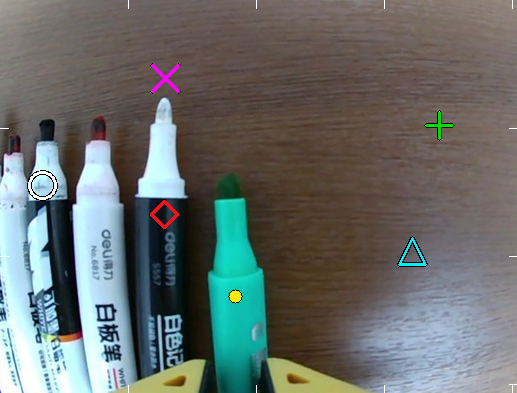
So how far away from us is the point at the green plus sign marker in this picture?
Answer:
about 9.7 cm
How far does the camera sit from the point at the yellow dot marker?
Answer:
about 8.6 cm
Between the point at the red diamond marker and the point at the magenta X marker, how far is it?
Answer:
about 4.1 cm
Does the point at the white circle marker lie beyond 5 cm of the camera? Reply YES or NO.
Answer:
YES
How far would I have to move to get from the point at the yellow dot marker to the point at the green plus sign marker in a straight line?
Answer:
about 7.5 cm
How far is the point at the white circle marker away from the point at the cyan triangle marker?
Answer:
about 11.0 cm
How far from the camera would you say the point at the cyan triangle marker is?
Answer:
about 9.9 cm
